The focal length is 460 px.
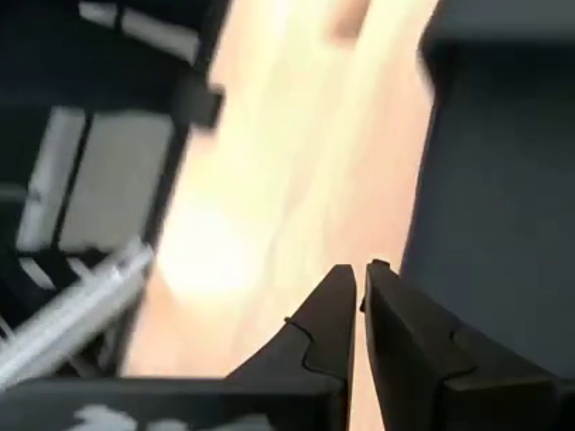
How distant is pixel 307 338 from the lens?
6.9cm

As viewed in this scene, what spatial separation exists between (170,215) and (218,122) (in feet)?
0.21

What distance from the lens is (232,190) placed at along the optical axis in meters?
0.25

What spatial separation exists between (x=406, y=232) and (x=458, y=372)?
0.13 m

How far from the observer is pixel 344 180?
8.15 inches

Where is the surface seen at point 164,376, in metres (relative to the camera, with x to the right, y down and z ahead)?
(-0.072, 0.095, 0.275)

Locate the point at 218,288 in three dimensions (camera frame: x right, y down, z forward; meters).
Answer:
(-0.037, 0.040, 0.252)

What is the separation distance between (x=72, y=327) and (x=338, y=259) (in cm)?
15.7

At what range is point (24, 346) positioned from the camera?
0.25 meters

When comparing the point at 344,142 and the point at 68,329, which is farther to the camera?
the point at 68,329

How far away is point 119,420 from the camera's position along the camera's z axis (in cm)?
3.7

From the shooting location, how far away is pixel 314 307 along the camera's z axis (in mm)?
80

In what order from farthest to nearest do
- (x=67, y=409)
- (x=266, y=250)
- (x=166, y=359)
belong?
(x=166, y=359)
(x=266, y=250)
(x=67, y=409)

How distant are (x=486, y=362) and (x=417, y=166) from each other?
0.440 ft

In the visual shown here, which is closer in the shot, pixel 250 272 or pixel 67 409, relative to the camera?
pixel 67 409

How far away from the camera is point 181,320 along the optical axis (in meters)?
0.27

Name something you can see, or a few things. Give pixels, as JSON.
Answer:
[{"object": "black slide", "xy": [565, 160]}]

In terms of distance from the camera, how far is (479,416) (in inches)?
1.89
